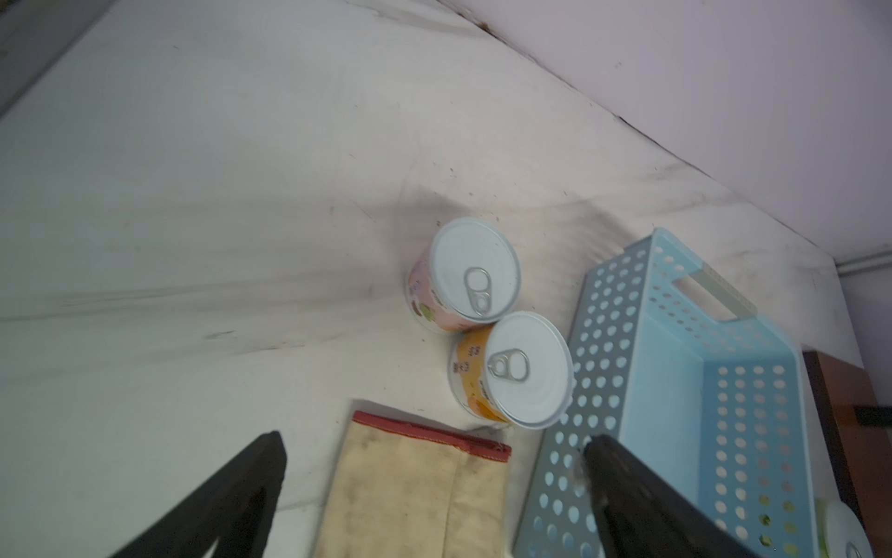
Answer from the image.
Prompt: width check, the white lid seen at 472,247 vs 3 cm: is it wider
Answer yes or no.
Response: Yes.

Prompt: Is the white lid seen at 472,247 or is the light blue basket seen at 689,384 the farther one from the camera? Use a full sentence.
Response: Of the white lid seen at 472,247 and the light blue basket seen at 689,384, the one with the larger depth is the light blue basket.

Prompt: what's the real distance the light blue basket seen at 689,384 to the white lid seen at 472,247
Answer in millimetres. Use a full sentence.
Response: Taking depth into account, the light blue basket seen at 689,384 and the white lid seen at 472,247 are 319 mm apart.

